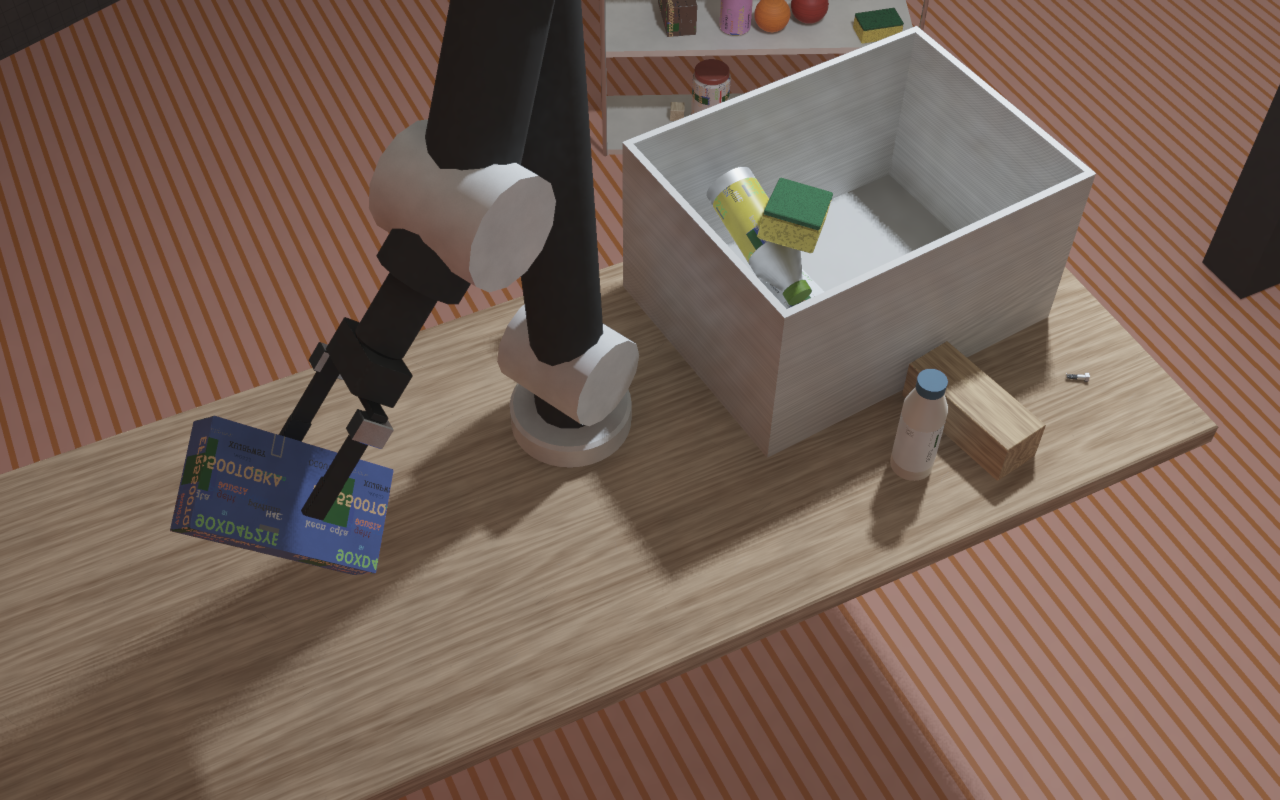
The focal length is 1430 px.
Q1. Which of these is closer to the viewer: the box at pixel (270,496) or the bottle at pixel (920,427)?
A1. The box.

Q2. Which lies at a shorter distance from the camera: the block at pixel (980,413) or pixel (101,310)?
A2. The block at pixel (980,413).

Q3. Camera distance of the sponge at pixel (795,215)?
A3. 149 centimetres.

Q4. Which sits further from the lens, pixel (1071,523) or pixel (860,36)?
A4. Pixel (860,36).

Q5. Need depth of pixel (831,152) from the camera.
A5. 172 centimetres.

